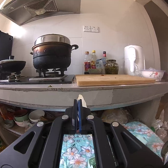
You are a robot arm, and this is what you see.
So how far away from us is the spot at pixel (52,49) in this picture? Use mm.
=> From where the picture was taken, the spot at pixel (52,49) is about 389 mm away.
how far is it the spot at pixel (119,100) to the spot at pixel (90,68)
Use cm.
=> Measured point to point, the spot at pixel (119,100) and the spot at pixel (90,68) are 55.5 cm apart.
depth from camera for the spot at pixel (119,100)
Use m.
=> Measured from the camera, the spot at pixel (119,100) is 0.284 m away.
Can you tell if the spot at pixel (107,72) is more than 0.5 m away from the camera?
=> yep
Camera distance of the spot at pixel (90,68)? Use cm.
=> The spot at pixel (90,68) lies at roughly 78.8 cm from the camera.
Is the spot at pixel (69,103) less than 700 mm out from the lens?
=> yep
